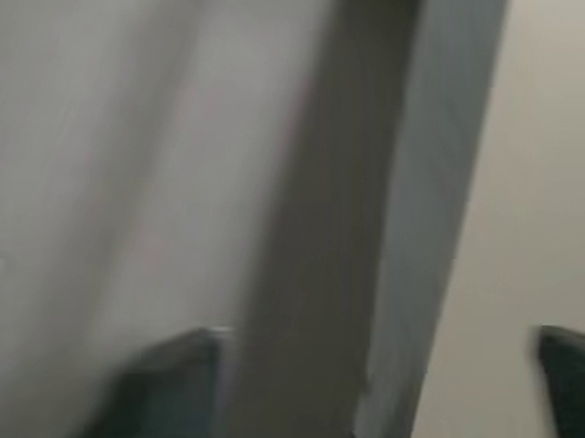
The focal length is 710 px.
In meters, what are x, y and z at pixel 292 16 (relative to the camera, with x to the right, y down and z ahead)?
(0.000, -0.044, 0.161)

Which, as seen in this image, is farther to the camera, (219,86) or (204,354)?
(219,86)

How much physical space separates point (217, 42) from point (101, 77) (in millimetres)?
26

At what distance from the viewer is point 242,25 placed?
0.525ft

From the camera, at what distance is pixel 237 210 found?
0.454ft

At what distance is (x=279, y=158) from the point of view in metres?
0.146

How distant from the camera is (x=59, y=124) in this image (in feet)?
0.482

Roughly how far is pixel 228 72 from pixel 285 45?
0.046ft

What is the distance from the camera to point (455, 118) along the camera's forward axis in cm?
12.4

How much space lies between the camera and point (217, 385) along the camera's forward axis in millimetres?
94

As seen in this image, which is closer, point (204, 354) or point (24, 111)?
point (204, 354)

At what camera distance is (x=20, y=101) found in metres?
0.148

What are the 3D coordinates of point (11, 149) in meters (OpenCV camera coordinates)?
(-0.056, -0.014, 0.145)

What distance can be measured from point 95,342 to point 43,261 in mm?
20

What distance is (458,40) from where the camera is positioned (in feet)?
0.429

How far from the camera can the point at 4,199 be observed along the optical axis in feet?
0.468

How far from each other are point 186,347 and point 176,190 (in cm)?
5.0

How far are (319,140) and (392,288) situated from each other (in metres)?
0.057

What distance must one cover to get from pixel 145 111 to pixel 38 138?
0.022 meters

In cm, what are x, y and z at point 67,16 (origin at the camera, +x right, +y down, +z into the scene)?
(-4.7, -4.3, 15.5)
